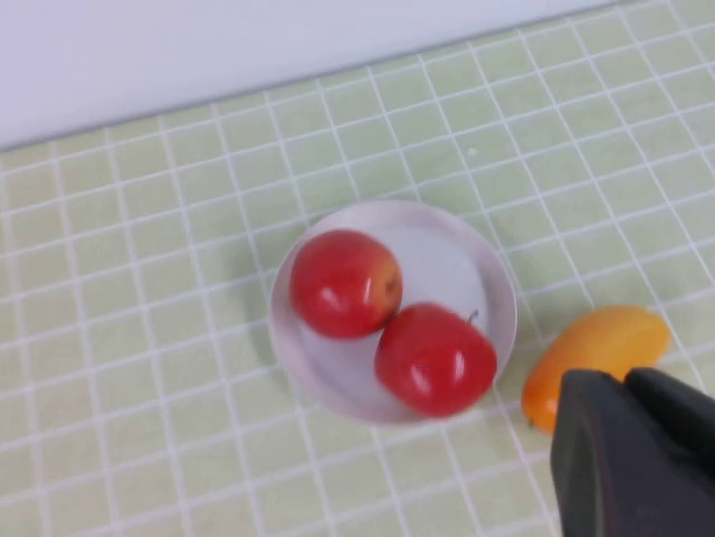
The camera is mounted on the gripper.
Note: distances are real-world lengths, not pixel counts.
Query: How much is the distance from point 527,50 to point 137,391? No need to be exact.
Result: That's roughly 454mm.
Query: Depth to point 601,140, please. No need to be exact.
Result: 583mm.
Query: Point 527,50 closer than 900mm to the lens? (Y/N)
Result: Y
